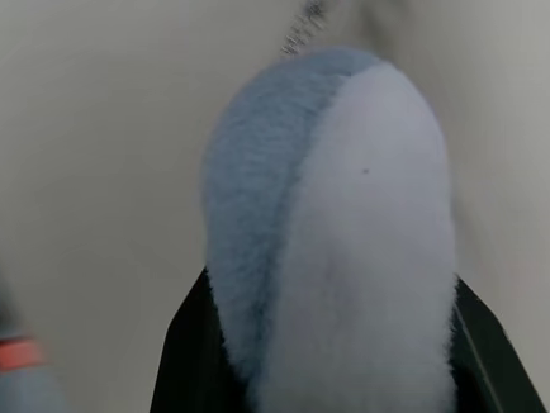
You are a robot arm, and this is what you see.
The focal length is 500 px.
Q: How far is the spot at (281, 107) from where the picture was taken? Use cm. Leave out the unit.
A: 6.6
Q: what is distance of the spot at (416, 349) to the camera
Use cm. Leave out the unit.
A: 6.2
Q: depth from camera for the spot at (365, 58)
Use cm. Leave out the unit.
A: 8.2
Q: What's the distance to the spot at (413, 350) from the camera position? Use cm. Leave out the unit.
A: 6.1
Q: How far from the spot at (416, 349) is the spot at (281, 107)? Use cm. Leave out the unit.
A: 3.5
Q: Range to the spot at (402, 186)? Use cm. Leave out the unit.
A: 6.2
